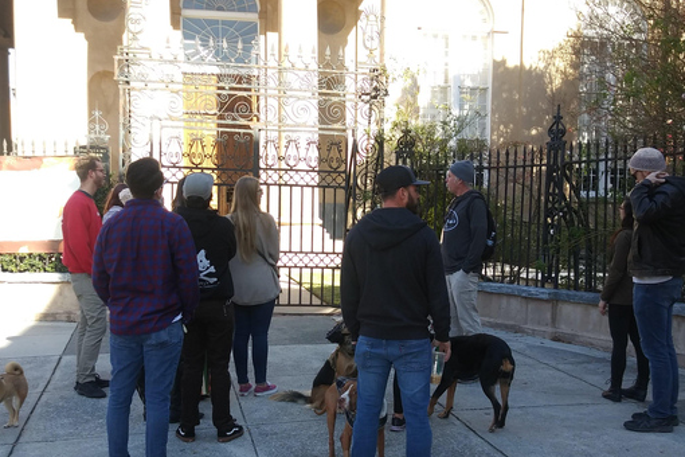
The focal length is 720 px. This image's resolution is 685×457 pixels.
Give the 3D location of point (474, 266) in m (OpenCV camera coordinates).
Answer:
(1.17, 0.34, 6.35)

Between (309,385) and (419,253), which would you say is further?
(309,385)

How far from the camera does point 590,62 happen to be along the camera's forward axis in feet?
55.2

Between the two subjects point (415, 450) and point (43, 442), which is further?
point (43, 442)

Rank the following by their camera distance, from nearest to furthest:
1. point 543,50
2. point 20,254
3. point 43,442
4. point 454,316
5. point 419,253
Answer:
point 419,253 → point 43,442 → point 454,316 → point 20,254 → point 543,50

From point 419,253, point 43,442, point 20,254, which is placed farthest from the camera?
point 20,254

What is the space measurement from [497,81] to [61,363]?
16.2 meters

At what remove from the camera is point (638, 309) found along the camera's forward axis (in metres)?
5.32

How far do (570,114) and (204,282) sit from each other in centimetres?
1582

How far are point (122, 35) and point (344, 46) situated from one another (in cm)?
623

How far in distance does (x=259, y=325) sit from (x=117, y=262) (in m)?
2.22

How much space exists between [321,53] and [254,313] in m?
15.8

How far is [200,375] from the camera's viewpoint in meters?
5.12

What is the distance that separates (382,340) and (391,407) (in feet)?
7.06

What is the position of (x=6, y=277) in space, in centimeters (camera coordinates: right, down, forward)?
(-468, 69, 1017)

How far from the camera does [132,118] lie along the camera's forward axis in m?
11.4

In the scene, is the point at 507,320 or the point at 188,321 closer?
the point at 188,321

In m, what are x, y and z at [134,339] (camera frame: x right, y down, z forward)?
(-1.20, 0.64, 4.18)

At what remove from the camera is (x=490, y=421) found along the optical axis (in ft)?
18.4

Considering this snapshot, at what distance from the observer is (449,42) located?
21.0 m

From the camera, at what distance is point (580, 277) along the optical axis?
919 cm

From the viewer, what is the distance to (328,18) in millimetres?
21803

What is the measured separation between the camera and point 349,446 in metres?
4.52
